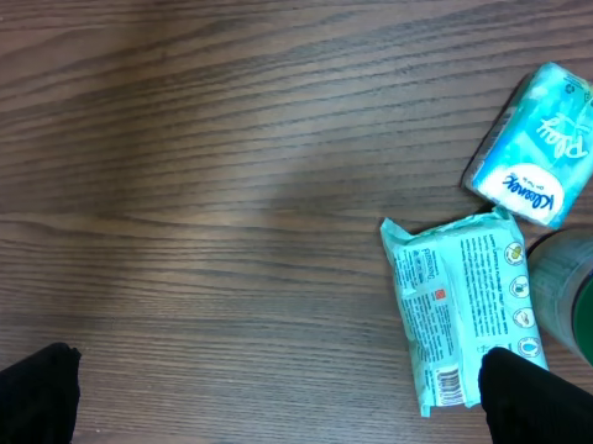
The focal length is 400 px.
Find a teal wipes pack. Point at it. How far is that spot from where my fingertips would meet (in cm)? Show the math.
Where the fingertips would meet: at (288, 367), depth ≈ 9.5 cm
Teal wipes pack: at (458, 264), depth ≈ 21.9 cm
Ahead = object depth − fingertip depth = 21.9 − 9.5 = 12.4 cm
Right of the fingertips ≈ 9.3 cm
Down from the fingertips ≈ -1.0 cm
Straight-line distance = √(ahead² + right² + down²) = √(12.4² + 9.3² + (-1.0)²) = 15.5 cm
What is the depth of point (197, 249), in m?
0.27
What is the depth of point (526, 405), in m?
0.08
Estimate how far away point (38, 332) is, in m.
0.29
